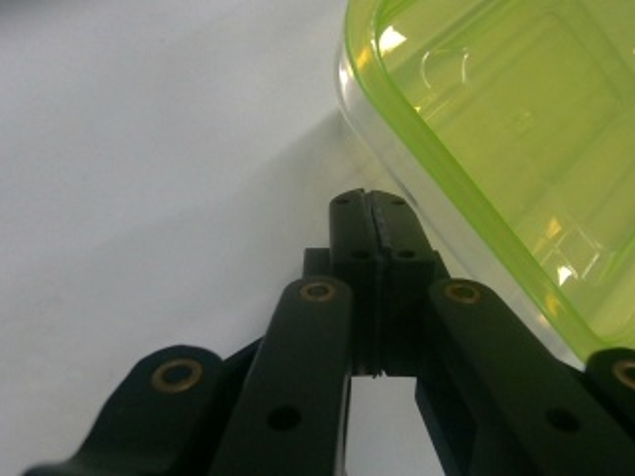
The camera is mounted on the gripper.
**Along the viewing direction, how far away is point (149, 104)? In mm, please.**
122 millimeters

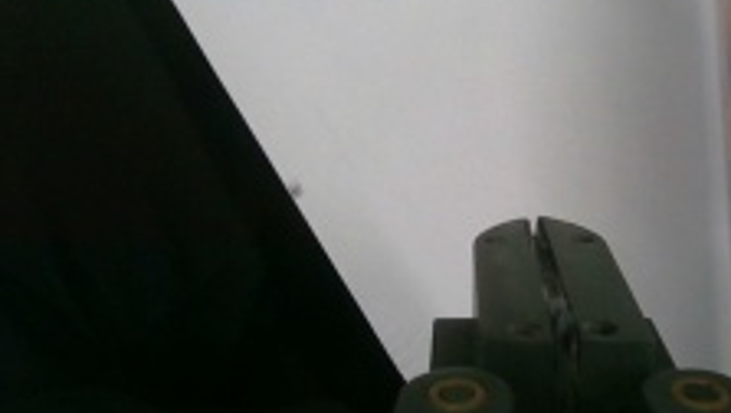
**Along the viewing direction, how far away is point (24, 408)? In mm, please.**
282 millimeters

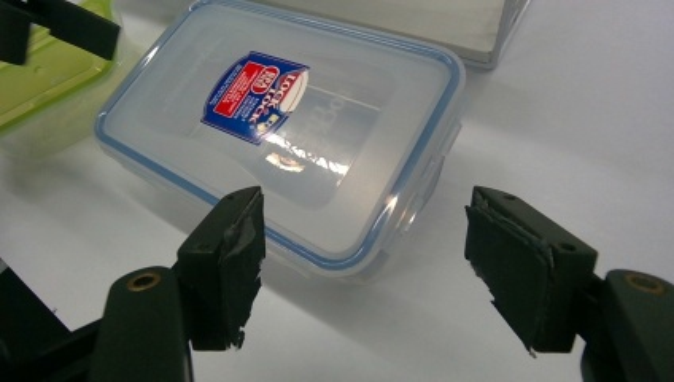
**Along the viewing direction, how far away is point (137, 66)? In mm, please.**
220 millimeters

